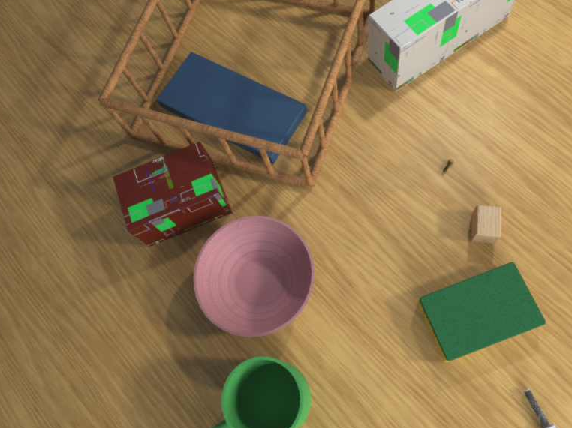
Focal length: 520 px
the block at 486,224-point 550,39 closer to camera: block at 486,224
the bowl at 254,276 camera distance (millimetres): 630
the box at 231,103 depth estimate (millimetres): 695
